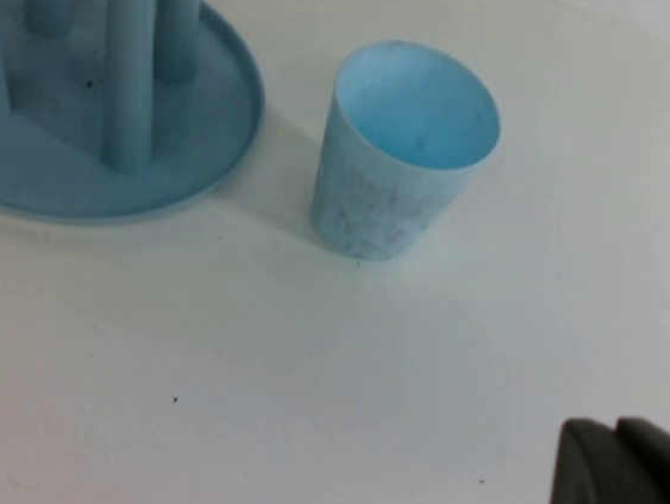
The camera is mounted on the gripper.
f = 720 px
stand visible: Yes
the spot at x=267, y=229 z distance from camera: 375 mm
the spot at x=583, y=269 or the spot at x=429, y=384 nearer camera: The spot at x=429, y=384
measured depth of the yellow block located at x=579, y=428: Not found
